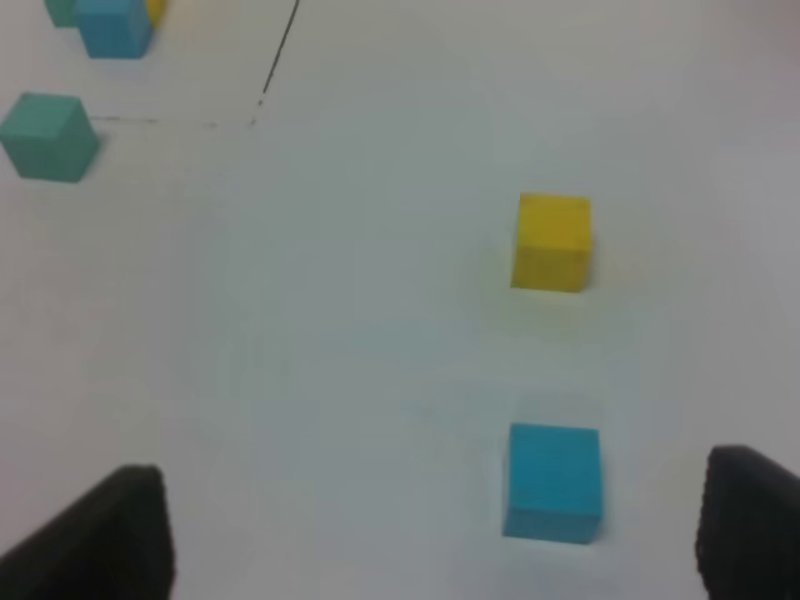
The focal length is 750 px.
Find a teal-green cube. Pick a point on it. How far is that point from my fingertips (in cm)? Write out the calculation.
Where the fingertips would meet: pixel (426, 498), depth ≈ 12.0 cm
Teal-green cube: pixel (48, 134), depth ≈ 46.6 cm
Ahead = object depth - fingertip depth = 46.6 - 12.0 = 34.6 cm
Right of the fingertips ≈ -21.8 cm
Down from the fingertips ≈ -13.5 cm
Distance = √(ahead² + right² + down²) = √(34.6² + (-21.8)² + (-13.5)²) = 43.1 cm
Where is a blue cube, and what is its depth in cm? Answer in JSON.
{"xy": [551, 480], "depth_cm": 32.4}
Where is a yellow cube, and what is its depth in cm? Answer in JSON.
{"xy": [551, 241], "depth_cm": 40.8}
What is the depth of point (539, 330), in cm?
41.4
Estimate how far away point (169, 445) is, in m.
0.372
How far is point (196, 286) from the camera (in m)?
0.436
